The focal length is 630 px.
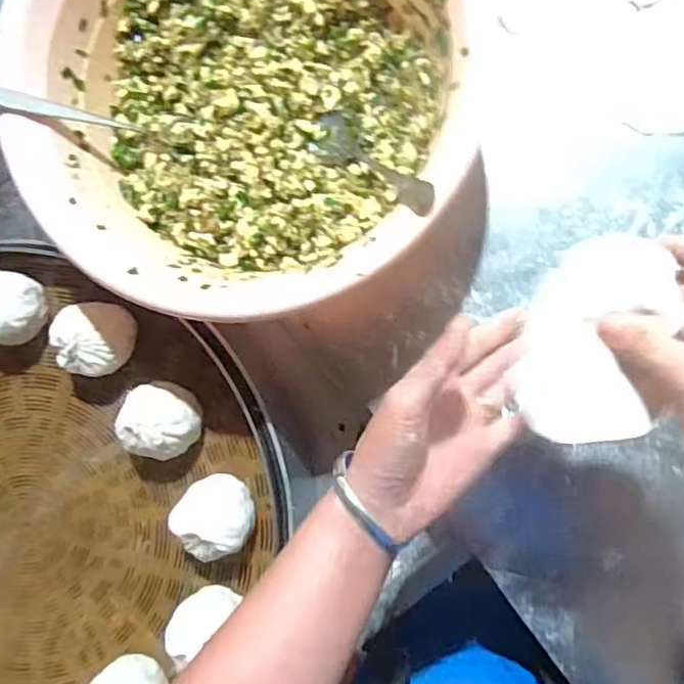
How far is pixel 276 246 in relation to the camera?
48.8 cm

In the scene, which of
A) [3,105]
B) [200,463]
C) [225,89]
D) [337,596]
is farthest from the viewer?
[200,463]

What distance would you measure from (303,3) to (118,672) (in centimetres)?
58.1

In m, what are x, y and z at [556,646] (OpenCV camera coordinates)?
(0.171, 0.240, 0.508)

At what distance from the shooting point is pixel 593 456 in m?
0.509

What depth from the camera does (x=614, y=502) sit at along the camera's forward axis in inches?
19.89

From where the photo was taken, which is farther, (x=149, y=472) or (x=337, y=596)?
(x=149, y=472)

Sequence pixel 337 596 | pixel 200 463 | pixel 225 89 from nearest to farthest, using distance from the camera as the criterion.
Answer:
1. pixel 337 596
2. pixel 225 89
3. pixel 200 463

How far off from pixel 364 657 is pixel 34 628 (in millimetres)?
299

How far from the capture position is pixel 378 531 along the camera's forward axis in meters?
0.340

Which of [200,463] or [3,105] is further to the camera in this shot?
[200,463]

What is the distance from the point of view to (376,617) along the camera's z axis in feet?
1.936

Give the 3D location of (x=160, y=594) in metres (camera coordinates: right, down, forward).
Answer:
(-0.159, 0.221, 0.581)

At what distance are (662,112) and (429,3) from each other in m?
0.210

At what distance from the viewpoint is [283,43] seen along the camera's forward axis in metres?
0.519

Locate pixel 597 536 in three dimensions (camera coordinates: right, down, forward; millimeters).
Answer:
(206, 155, 508)

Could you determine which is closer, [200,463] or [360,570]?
[360,570]

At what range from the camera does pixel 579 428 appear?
1.090 feet

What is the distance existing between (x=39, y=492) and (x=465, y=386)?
427mm

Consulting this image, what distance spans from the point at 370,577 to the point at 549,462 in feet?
0.774

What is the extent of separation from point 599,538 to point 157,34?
54.5cm

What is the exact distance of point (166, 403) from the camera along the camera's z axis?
0.525 m

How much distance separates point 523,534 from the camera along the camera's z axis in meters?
0.519
